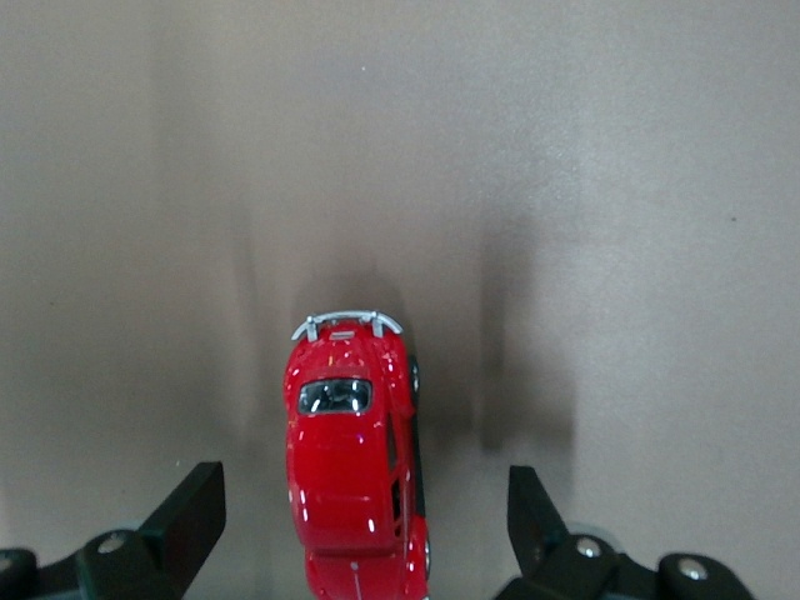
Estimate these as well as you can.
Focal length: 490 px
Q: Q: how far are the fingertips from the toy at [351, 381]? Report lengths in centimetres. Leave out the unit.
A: 3.7
